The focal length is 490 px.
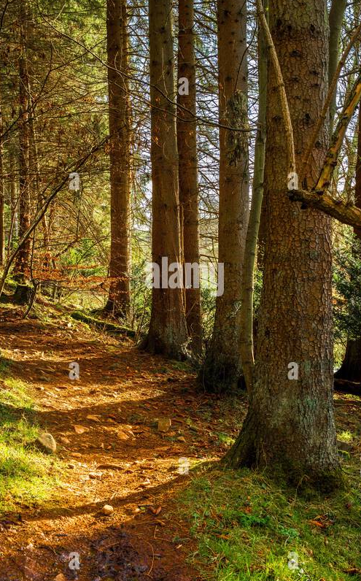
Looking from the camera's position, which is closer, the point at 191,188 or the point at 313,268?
the point at 313,268

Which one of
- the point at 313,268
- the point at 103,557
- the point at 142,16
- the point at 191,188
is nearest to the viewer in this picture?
the point at 103,557

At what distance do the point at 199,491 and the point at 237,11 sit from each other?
6603 mm

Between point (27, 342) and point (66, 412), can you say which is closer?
point (66, 412)

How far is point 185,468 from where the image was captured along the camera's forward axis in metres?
4.33

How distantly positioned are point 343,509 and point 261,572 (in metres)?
1.06

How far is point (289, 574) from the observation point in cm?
284

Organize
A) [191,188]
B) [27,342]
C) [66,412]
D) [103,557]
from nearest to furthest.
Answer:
[103,557] < [66,412] < [27,342] < [191,188]

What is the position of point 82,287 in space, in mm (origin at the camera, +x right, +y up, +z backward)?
(-1870, 35, -9496)

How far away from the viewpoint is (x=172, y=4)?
859 cm

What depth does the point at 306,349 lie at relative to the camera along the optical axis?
150 inches

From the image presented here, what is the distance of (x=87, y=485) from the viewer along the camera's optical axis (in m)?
3.86

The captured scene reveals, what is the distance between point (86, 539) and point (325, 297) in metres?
2.41

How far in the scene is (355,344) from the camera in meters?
8.77

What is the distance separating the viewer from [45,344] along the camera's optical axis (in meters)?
8.03

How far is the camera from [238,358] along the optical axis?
22.8 ft

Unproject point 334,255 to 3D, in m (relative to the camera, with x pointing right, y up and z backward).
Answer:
(2.51, 0.55, -8.08)

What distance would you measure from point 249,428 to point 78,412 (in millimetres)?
2319

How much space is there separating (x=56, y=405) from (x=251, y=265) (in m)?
2.77

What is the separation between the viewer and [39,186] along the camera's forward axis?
7.99 meters

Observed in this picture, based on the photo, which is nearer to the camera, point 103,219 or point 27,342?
point 27,342

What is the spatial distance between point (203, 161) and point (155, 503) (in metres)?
9.19

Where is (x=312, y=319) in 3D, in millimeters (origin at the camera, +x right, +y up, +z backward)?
(1020, -228, -3799)
